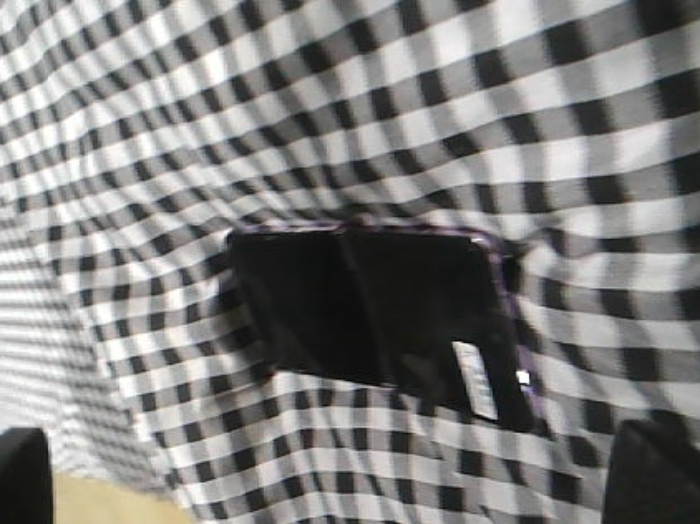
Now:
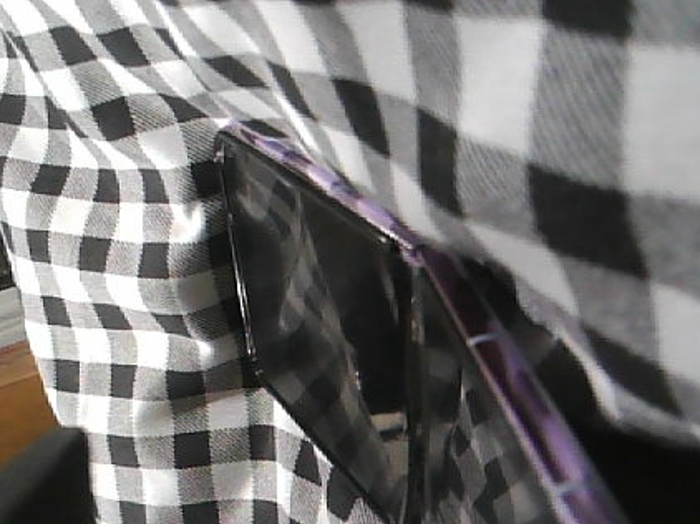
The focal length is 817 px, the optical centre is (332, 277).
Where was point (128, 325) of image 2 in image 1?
[181, 359]
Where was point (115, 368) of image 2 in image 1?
[178, 387]
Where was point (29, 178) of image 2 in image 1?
[109, 294]
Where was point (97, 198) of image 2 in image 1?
[152, 293]
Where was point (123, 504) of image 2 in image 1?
[197, 465]
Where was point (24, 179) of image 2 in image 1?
[106, 296]
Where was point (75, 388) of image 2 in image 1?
[155, 408]
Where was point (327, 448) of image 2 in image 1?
[307, 374]
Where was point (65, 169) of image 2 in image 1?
[128, 286]
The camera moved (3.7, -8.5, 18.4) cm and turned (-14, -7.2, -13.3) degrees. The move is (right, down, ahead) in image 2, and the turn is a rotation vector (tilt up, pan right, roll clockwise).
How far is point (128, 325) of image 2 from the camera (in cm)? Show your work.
Match in image 1: (181, 359)
Lens distortion: small
Corrected for the turn = (181, 359) rotated by (14, 7.2, 13.3) degrees = (292, 135)
Disparity in y = 135 - 325 = -190 px
Pixels from centre = 135 - 277 = -142 px
Depth = (focal length · move down - pixels from centre · move ahead) / disparity = (817 · (-8.5) - (-142) · 18.4) / (-190) = (-6944.5 - (-2612.8)) / (-190) = -4331.7 / (-190) = 22.8 cm
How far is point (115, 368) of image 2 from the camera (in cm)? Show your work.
Match in image 1: (178, 387)
Lens distortion: small
Corrected for the turn = (178, 387) rotated by (14, 7.2, 13.3) degrees = (284, 162)
Disparity in y = 162 - 368 = -206 px
Pixels from centre = 162 - 277 = -115 px
Depth = (focal length · move down - pixels from centre · move ahead) / disparity = (817 · (-8.5) - (-115) · 18.4) / (-206) = (-6944.5 - (-2116)) / (-206) = -4828.5 / (-206) = 23.4 cm
